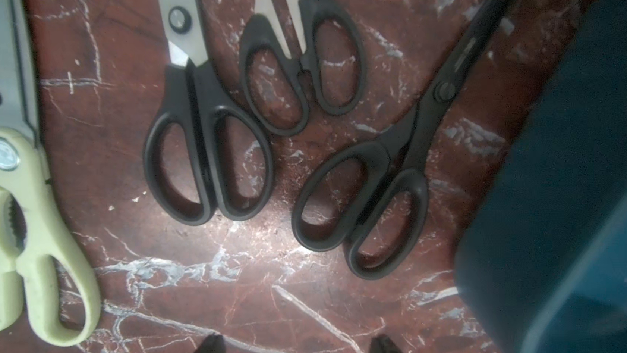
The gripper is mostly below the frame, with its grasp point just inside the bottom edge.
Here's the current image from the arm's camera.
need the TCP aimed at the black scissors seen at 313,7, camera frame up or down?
Head up to aim at the black scissors seen at 313,7.
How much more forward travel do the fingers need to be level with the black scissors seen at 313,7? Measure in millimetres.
The black scissors seen at 313,7: 75 mm.
